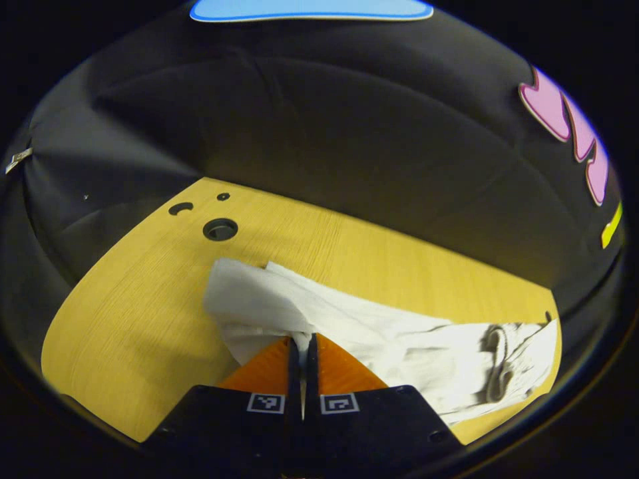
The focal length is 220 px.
Question: I want to know how far the trousers @ (384,332) is from the camera. Answer in cm. Roughly is fine. Tell me briefly.
Answer: 20cm from the camera.

Question: How far does point (335,332) lie from the point of view of this shot in cm? Roughly is fine. Tell me briefly.
Answer: Roughly 19cm from the viewpoint.

Question: How far is point (364,233) from me, looking through this camera in cm? Roughly is fine. Tell me briefly.
Answer: Close to 35cm.

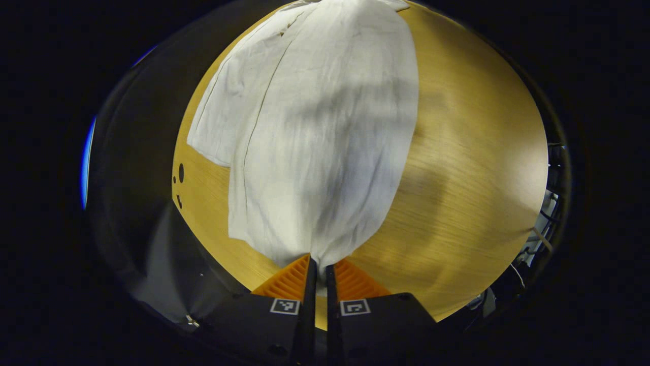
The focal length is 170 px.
Question: I want to know how far the trousers @ (315,132) is from the camera. Answer in cm. Roughly is fine. Tell me briefly.
Answer: 13cm from the camera.

Question: How far does point (299,151) lie from the point of view of this shot in cm? Roughly is fine. Tell me briefly.
Answer: Roughly 13cm from the viewpoint.

Question: How far is point (277,285) from me, looking through this camera in cm? Roughly is fine. Tell me briefly.
Answer: Close to 8cm.

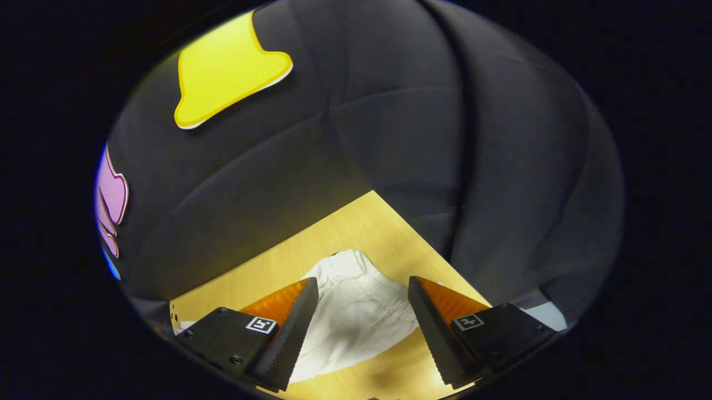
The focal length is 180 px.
Question: I want to know how far point (316,149) is from the camera. Answer in cm. Roughly is fine. Tell me briefly.
Answer: 28cm from the camera.

Question: How far does the trousers @ (356,311) lie from the point of view of this shot in cm? Roughly is fine. Tell me briefly.
Answer: Roughly 21cm from the viewpoint.

Question: How far is point (394,179) from me, looking through this camera in cm? Roughly is fine. Tell me briefly.
Answer: Close to 40cm.

